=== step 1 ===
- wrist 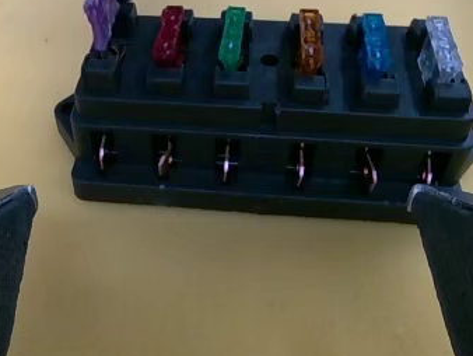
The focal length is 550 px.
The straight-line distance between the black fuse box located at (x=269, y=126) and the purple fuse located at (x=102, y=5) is 4.8 centimetres.
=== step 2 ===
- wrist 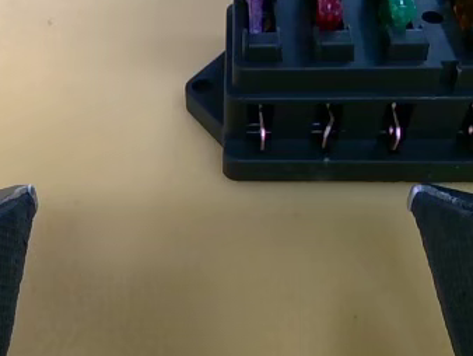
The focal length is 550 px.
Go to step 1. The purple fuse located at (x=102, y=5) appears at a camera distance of 12.4 centimetres.
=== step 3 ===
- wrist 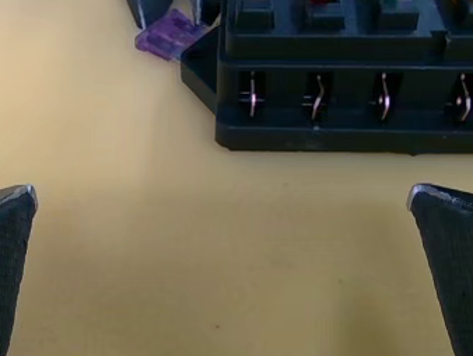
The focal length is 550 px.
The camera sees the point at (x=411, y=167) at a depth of 13.8 centimetres.
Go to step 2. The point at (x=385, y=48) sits 12.0 centimetres from the camera.
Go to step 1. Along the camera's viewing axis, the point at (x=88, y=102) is 12.5 centimetres out.
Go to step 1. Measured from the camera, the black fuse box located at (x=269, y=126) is 13.2 centimetres away.
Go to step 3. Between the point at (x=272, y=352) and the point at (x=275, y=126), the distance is 5.1 centimetres.
